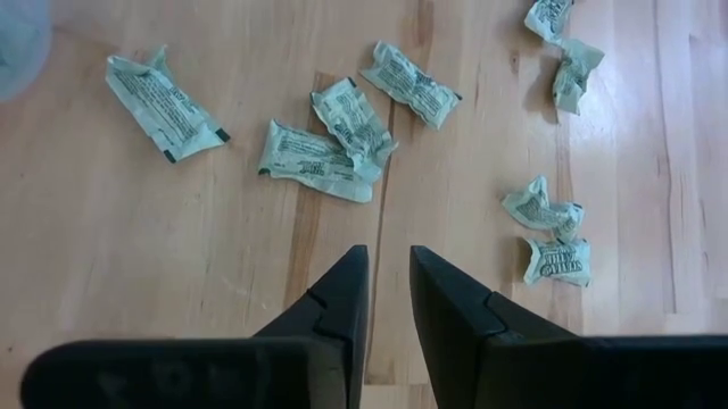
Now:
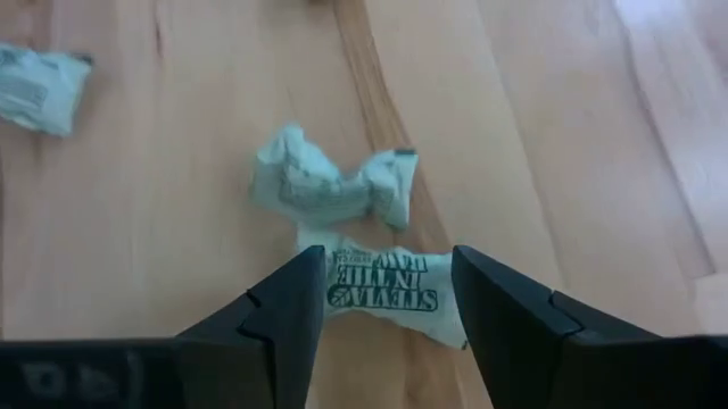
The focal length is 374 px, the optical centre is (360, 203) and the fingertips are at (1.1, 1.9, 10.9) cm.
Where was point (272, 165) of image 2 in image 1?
[532, 193]
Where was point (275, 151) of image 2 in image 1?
[535, 187]
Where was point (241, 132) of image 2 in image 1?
[503, 166]
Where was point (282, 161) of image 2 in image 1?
[537, 193]
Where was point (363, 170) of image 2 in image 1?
[569, 210]
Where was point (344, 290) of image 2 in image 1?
[548, 267]
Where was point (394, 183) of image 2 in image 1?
[576, 220]
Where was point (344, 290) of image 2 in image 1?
[548, 266]
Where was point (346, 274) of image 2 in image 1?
[548, 258]
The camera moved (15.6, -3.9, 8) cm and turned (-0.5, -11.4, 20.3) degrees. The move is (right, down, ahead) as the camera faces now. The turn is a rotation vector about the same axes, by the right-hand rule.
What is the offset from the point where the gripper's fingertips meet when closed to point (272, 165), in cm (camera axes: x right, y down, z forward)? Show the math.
Match in image 1: (532, 193)
Lens distortion: small
With the camera's turn undone = (532, 193) rotated by (0.5, 11.4, -20.3) degrees = (614, 108)
Parallax in x = 614 - 272 = 342 px
Pixels from centre = 614 - 360 = 254 px
Depth = (focal length * move right - pixels from centre * move ahead) / parallax = (374 * 15.6 - 254 * 8) / 342 = (5834.4 - 2032) / 342 = 3802.4 / 342 = 11.1 cm
Right of the camera = (x - centre x) * depth / focal length = (272 - 360) * 11.1 / 374 = -2.6 cm
Down from the camera = (y - centre y) * depth / focal length = (165 - 203) * 11.1 / 374 = -1.1 cm
From the fingertips = (right, down, depth) - fingertips = (-2.6, -1.1, 11.1) - (1.1, 1.9, 10.9) = (-3.7, -3.0, 0.2) cm
If I closed now, would that point be between the fingertips? no
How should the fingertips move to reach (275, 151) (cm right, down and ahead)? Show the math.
Match in image 1: (535, 187)
Lens distortion: small
With the camera's turn undone = (535, 187) rotated by (0.5, 11.4, -20.3) degrees = (615, 100)
Parallax in x = 615 - 275 = 340 px
Pixels from centre = 615 - 360 = 255 px
Depth = (focal length * move right - pixels from centre * move ahead) / parallax = (374 * 15.6 - 255 * 8) / 340 = (5834.4 - 2040) / 340 = 3794.4 / 340 = 11.2 cm
Right of the camera = (x - centre x) * depth / focal length = (275 - 360) * 11.2 / 374 = -2.5 cm
Down from the camera = (y - centre y) * depth / focal length = (151 - 203) * 11.2 / 374 = -1.6 cm
From the fingertips = (right, down, depth) - fingertips = (-2.5, -1.6, 11.2) - (1.1, 1.9, 10.9) = (-3.6, -3.5, 0.3) cm
If I closed now, would that point be between the fingertips? no
